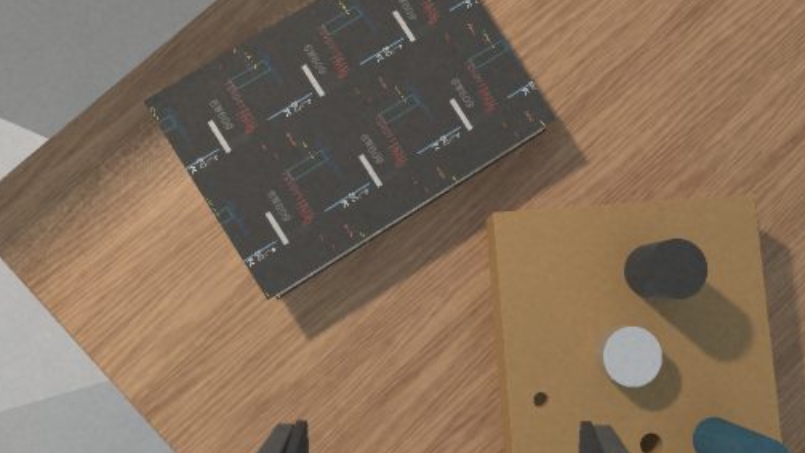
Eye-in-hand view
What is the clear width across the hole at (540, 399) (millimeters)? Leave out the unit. 8
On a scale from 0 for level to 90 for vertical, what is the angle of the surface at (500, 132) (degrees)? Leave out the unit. 0
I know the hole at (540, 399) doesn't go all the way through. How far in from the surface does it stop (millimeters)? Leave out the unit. 7
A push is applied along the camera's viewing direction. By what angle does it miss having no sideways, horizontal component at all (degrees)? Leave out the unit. 5
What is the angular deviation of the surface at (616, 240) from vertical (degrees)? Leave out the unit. 90
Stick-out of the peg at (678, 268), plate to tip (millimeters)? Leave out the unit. 41
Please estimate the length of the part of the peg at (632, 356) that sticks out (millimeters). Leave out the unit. 17
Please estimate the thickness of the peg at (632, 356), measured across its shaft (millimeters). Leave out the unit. 32
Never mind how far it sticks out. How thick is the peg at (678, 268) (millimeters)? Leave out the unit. 31
